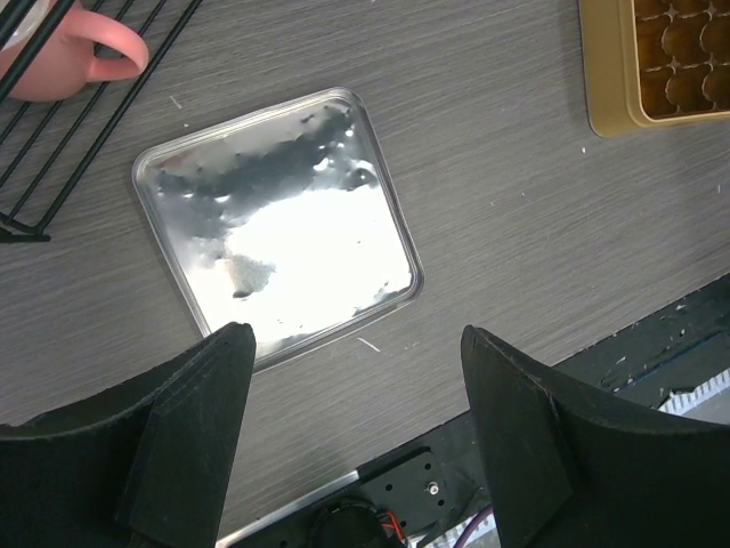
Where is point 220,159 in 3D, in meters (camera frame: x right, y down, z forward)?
(-0.111, -0.089, 0.341)

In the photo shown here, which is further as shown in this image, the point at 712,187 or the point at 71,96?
the point at 712,187

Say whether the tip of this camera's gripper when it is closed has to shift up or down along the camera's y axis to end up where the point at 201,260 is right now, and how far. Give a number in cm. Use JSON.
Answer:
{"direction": "up", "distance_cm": 3.0}

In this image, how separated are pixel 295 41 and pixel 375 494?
38.8 cm

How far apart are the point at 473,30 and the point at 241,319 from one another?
1.042ft

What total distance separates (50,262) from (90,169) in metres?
0.072

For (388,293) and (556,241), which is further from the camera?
(556,241)

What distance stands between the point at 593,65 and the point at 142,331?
0.457 m

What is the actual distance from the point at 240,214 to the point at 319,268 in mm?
77

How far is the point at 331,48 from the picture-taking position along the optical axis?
35.7cm

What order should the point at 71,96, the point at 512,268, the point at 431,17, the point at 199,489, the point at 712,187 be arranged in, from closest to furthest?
1. the point at 199,489
2. the point at 71,96
3. the point at 431,17
4. the point at 512,268
5. the point at 712,187

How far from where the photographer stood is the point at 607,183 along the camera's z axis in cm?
44.5

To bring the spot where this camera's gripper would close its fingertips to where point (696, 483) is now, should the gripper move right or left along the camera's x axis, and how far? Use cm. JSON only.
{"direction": "right", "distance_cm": 4.1}

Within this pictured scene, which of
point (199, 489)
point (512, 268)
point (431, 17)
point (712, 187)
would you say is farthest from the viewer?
point (712, 187)

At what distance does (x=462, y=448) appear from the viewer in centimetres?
42.4

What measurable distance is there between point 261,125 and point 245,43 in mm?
61

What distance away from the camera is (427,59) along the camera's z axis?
38.0cm

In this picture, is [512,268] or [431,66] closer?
[431,66]

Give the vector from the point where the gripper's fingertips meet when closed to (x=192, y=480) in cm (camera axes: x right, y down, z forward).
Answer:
(-3.4, 2.6, -5.4)

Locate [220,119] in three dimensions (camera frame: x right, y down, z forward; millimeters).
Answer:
(-111, -120, 339)

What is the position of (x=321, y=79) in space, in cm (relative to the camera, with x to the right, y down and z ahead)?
(-3.6, -15.8, 35.7)

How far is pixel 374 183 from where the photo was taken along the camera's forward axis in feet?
1.235

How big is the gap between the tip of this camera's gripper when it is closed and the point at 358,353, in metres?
0.242

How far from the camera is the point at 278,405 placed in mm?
371

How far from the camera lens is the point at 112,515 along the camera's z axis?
0.218 feet

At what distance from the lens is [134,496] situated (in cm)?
7.1

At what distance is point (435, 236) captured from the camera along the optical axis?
39.7 cm
